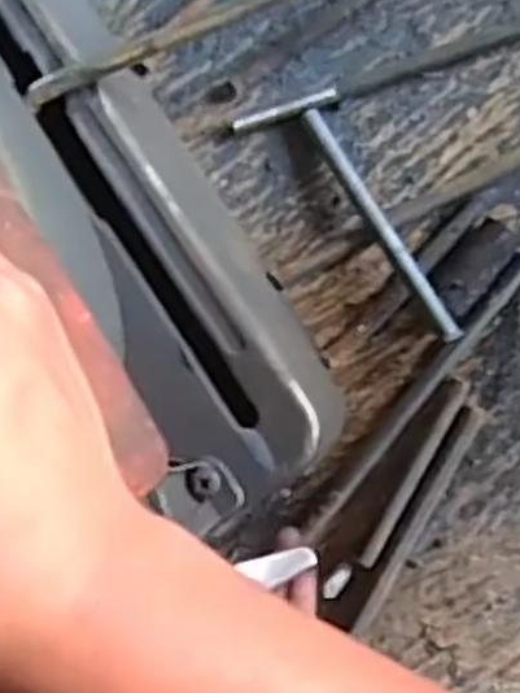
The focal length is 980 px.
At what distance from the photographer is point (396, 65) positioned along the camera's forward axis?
1.789ft

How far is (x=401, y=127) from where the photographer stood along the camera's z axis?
549mm

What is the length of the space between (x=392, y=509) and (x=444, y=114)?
0.225 metres

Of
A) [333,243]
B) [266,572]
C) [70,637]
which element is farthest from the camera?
[333,243]

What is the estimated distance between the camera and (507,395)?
0.548 metres

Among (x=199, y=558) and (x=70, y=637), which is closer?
(x=70, y=637)

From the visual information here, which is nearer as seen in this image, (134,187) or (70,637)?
(70,637)

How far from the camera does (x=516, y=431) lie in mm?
549

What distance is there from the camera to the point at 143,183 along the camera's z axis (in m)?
0.515

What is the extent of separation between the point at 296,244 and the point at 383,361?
0.084m

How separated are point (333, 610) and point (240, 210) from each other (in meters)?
0.236

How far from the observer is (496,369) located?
21.59 inches

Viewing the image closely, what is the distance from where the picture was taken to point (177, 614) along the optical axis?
0.232 meters

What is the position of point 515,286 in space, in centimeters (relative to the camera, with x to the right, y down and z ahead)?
(14.1, -3.3, 53.6)

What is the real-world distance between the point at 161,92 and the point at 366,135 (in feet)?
0.412

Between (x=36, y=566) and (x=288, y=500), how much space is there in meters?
0.369

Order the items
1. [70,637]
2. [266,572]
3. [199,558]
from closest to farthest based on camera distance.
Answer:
[70,637], [199,558], [266,572]

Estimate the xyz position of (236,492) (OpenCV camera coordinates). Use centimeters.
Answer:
(-1.2, 7.4, 51.2)

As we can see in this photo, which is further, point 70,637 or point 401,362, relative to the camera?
point 401,362

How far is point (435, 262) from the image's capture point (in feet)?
1.755

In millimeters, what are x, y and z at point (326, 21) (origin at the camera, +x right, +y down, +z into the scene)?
(38, -186, 551)

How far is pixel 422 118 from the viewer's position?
21.51 inches

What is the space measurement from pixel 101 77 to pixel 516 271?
0.246 meters
